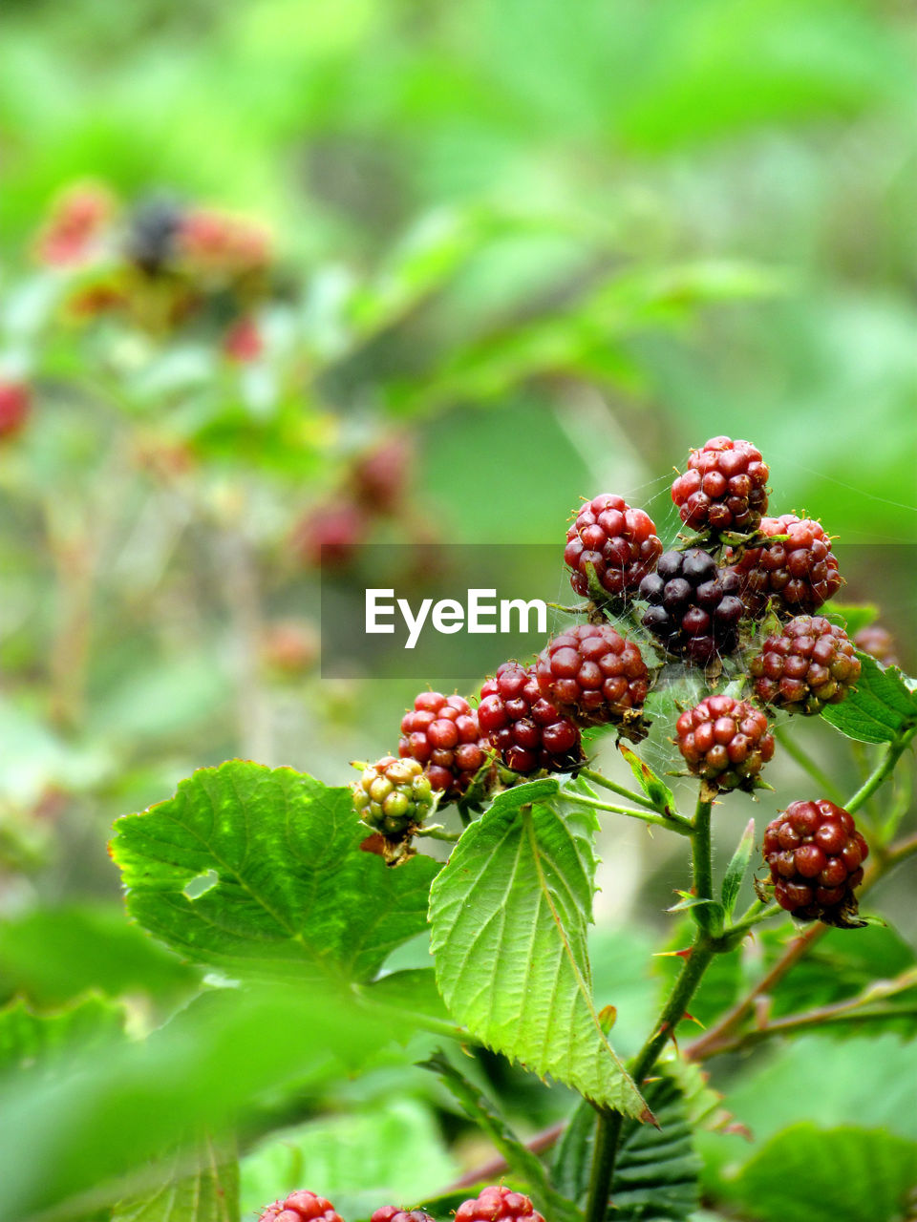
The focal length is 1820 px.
<question>what is distance between the black ripe blackberry at (693, 605) and the red blackberry at (816, 860)
In cm, please. Round it. Return JSON.</question>
<answer>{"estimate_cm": 4}</answer>
<question>Am I right that the black ripe blackberry at (693, 605) is wider than 3 centimeters? Return JSON.</question>
<answer>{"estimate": false}</answer>
